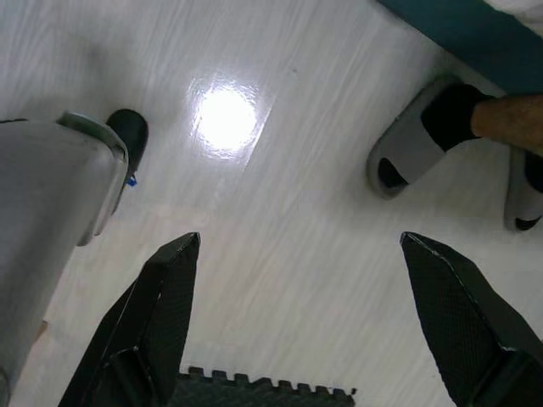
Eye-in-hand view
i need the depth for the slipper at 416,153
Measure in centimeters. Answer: 60.2 centimeters
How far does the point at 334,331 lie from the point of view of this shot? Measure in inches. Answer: 29.2 inches
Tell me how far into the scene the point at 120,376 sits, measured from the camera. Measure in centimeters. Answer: 6.5 centimeters
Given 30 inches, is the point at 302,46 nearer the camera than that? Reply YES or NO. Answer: YES
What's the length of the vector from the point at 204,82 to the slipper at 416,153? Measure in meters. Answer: 0.377 meters
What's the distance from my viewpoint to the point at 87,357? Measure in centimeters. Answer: 6.6 centimeters
